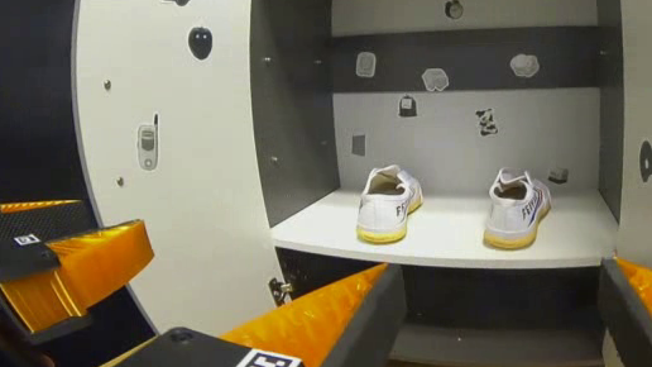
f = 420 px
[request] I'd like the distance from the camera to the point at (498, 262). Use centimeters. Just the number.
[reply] 45.5
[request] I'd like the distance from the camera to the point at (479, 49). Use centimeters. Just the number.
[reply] 62.9
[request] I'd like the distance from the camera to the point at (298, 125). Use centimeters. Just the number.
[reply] 66.9
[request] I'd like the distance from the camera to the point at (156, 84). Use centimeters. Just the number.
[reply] 38.0
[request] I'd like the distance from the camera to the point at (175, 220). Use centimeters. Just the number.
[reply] 42.2
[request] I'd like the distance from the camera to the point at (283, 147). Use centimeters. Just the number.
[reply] 62.7
